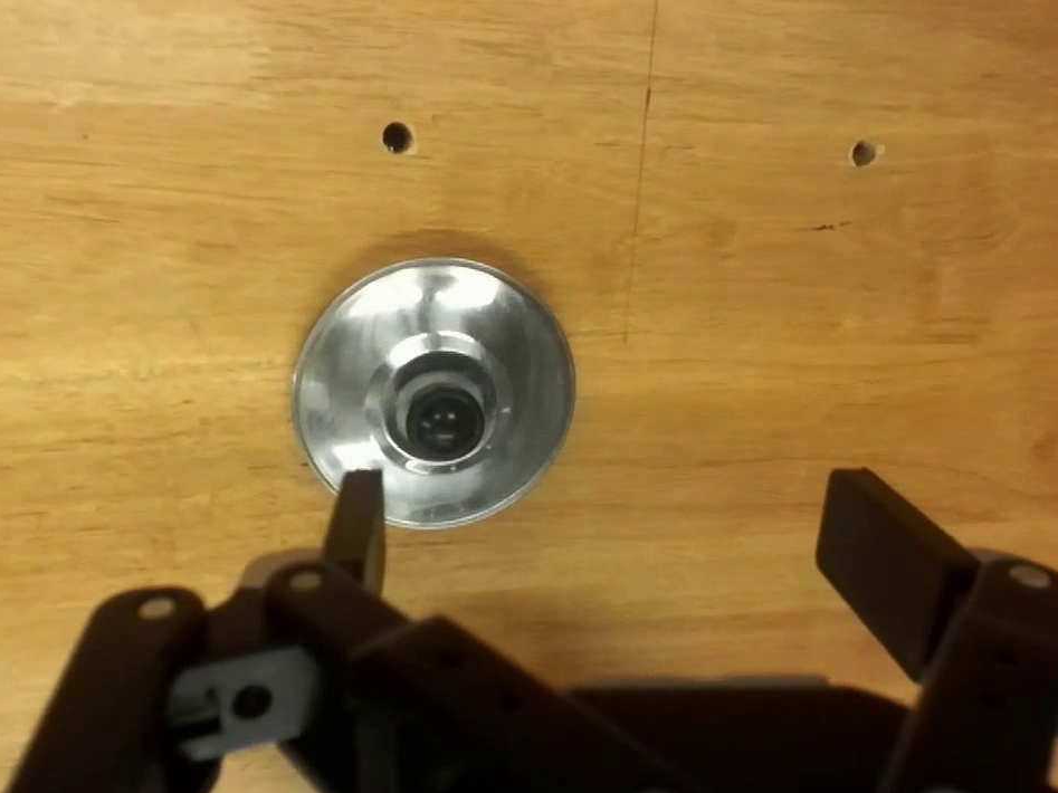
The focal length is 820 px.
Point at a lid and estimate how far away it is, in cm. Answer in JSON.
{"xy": [348, 356], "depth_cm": 25.9}
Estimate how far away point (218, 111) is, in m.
0.242
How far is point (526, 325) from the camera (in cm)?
26.6
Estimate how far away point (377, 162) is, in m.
0.253
